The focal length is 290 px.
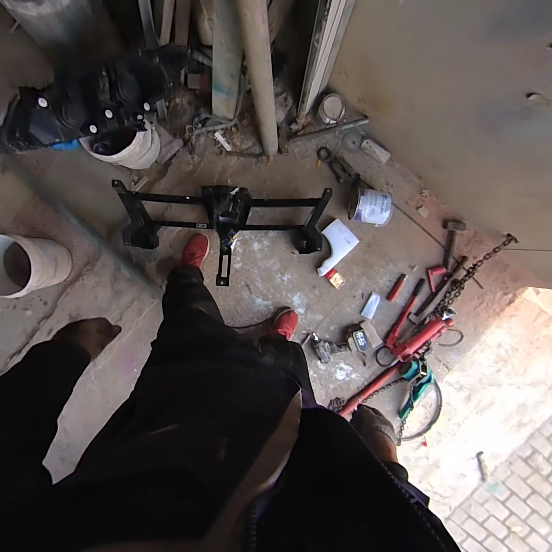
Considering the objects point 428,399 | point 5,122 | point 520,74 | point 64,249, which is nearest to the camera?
point 520,74

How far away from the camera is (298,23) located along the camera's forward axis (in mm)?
1084

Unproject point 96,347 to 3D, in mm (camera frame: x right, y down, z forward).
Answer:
(-339, 134, 546)

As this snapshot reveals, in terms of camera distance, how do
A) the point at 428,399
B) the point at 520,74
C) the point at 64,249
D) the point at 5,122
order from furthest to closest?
the point at 428,399 → the point at 64,249 → the point at 5,122 → the point at 520,74

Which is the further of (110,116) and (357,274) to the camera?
(357,274)

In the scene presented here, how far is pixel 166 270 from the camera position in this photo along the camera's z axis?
141.4 cm

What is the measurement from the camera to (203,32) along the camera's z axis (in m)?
1.196

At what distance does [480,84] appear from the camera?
2.661 feet

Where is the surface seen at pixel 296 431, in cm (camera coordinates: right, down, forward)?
(2.0, 15.1, 28.6)

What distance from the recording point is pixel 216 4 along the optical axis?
756 mm

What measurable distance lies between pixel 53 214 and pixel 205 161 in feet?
2.524

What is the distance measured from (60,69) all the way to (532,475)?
10.175 ft

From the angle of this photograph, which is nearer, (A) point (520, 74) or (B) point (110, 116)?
(A) point (520, 74)

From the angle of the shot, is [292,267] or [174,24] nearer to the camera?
[174,24]

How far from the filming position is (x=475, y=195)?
1.264 metres

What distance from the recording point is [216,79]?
40.89 inches

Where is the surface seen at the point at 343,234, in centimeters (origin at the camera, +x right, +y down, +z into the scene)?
(32.1, -20.1, 137.9)

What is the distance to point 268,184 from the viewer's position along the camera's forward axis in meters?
1.390

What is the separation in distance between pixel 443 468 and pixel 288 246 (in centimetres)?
162.0

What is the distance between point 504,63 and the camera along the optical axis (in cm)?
70.5

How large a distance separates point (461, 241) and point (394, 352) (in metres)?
0.637

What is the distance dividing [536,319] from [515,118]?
1224mm

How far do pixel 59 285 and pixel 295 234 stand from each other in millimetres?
1196
